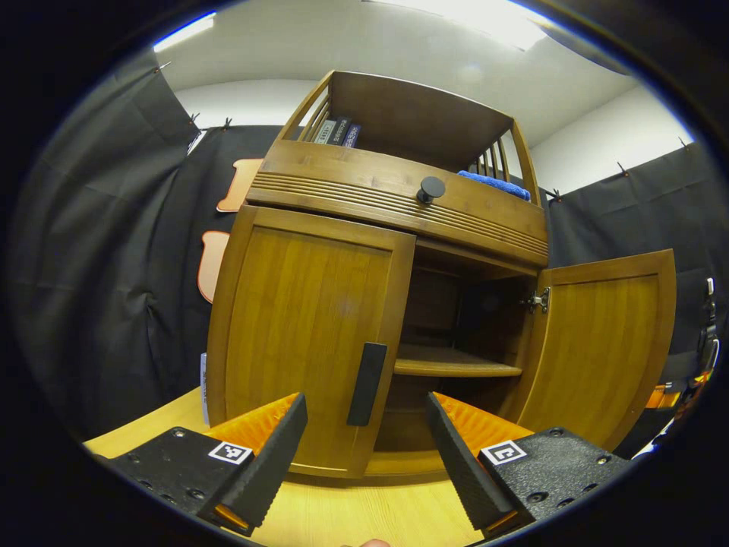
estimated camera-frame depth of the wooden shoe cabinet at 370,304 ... 324 mm.
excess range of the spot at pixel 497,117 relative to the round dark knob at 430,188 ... 177 mm.
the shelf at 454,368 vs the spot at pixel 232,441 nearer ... The spot at pixel 232,441.
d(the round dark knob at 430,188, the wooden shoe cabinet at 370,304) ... 202 mm.
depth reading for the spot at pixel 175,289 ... 750 mm.
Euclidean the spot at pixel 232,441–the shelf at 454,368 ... 365 mm.
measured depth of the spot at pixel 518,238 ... 342 mm.
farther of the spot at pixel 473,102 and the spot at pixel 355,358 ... The spot at pixel 473,102.
